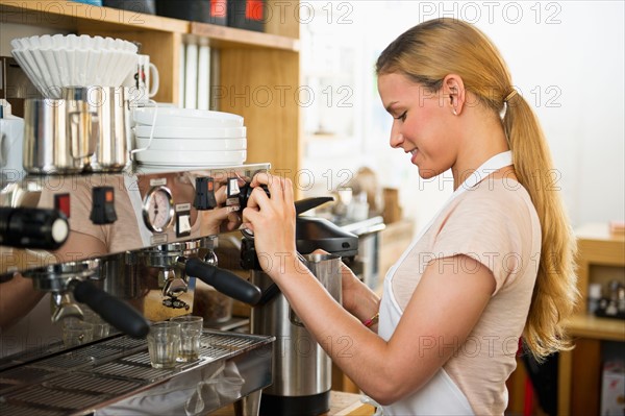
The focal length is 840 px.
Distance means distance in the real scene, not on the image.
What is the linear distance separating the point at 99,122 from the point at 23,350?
1.21ft

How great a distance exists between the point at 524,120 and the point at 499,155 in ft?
0.24

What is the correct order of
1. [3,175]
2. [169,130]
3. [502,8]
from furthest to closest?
1. [502,8]
2. [169,130]
3. [3,175]

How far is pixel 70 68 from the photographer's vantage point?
124 centimetres

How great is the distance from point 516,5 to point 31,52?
3.29 m

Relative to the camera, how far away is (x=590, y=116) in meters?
4.70

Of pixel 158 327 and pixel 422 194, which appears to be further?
pixel 422 194

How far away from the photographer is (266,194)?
1293 mm

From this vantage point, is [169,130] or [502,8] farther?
[502,8]

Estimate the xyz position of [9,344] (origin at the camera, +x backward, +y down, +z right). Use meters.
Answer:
(-1.20, 0.19, -0.43)

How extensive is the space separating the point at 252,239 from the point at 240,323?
1.82 ft

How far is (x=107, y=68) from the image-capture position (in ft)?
4.17

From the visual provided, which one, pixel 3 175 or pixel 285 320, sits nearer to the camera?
pixel 3 175

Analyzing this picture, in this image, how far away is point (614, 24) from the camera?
454 cm

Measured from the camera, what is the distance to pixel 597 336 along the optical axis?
10.2 ft

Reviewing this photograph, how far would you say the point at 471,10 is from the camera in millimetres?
4012

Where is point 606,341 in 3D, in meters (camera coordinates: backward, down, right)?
(-3.33, 0.53, 1.16)

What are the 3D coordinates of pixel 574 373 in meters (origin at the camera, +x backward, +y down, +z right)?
(-3.20, 0.63, 0.99)

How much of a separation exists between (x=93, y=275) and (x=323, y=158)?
10.7ft

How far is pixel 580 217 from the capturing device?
473cm

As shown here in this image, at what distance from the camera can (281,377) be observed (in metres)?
1.58

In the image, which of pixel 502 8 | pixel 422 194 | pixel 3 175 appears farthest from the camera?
pixel 422 194

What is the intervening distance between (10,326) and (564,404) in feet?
8.24
